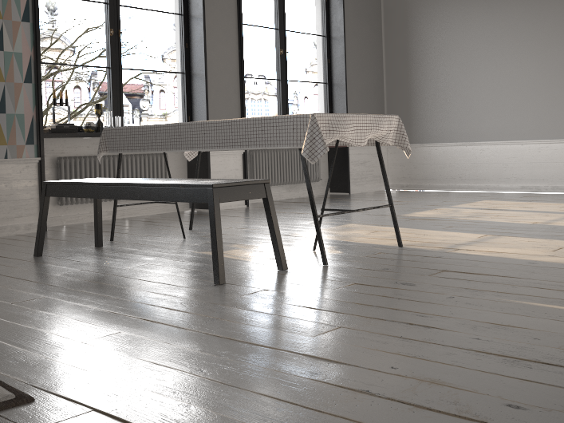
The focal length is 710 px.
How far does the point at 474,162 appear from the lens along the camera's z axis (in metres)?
8.55

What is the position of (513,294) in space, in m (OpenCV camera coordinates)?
(0.93, 0.33, 2.85)

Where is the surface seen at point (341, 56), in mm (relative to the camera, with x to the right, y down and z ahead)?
(733, -1924, 8625)

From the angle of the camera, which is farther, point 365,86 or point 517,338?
point 365,86

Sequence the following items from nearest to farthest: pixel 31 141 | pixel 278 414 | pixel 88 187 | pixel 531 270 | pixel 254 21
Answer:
pixel 278 414, pixel 531 270, pixel 88 187, pixel 31 141, pixel 254 21

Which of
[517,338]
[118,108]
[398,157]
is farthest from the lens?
[398,157]

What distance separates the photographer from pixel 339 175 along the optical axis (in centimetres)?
882

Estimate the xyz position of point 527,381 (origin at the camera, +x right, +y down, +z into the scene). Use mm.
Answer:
(626, 431, 1828)

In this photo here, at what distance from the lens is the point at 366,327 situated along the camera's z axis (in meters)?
2.42

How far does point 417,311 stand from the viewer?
8.56ft

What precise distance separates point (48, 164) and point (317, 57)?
4.06 m

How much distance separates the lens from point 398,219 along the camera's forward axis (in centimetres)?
568

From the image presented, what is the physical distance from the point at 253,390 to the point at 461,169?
7261 millimetres

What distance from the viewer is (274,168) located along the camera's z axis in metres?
8.06

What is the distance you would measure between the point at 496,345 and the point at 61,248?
329 centimetres

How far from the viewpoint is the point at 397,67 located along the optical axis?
9144mm

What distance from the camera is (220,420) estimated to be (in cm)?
165

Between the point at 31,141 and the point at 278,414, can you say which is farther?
the point at 31,141

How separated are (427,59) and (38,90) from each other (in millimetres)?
5061

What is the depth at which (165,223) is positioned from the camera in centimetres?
607

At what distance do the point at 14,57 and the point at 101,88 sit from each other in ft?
124

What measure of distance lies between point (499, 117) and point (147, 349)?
690 cm

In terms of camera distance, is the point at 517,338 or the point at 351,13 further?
the point at 351,13
